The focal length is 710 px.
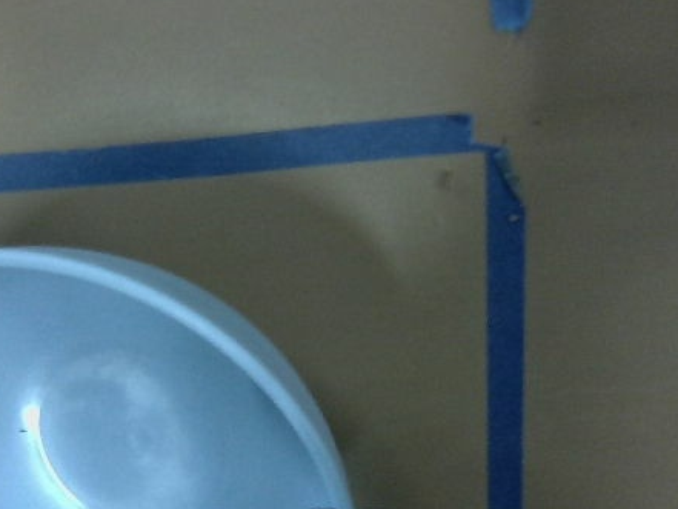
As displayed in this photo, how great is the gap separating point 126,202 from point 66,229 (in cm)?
1.9

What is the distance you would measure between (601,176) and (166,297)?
11.3cm

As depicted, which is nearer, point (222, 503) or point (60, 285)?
point (60, 285)

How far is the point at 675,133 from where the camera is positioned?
0.599 ft

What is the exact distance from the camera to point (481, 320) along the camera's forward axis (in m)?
0.196

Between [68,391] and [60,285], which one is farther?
[68,391]

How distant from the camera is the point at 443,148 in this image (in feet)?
0.609

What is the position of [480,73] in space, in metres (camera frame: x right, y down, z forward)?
(0.035, -0.045, 0.181)

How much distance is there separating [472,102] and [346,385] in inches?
3.31

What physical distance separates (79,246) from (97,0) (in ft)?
0.213

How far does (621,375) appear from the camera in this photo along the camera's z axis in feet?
0.651

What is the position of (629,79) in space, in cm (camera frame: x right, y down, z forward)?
(7.1, -4.3, 18.0)

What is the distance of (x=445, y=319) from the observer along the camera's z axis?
19.6 cm

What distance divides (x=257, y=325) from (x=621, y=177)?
10.4 cm

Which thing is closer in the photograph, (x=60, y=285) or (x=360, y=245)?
(x=60, y=285)

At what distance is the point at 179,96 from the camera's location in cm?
18.5

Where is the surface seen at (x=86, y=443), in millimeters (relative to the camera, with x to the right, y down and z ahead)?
(-70, 52, 192)

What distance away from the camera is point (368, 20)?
17.9cm

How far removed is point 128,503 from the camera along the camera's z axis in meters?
0.195

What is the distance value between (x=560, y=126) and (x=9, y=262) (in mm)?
135

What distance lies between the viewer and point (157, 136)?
18.8 cm
